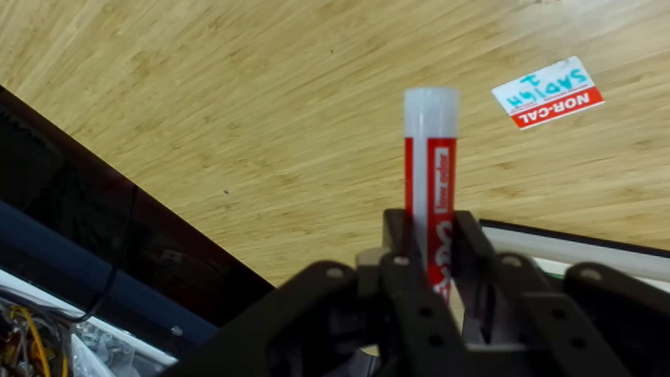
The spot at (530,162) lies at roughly 324 millimetres from the camera.
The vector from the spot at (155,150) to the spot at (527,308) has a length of 442 millimetres.
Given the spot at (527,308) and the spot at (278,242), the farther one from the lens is the spot at (278,242).
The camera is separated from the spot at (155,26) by 333 millimetres.
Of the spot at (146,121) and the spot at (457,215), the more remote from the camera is the spot at (146,121).
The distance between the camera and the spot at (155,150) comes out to 476 millimetres.
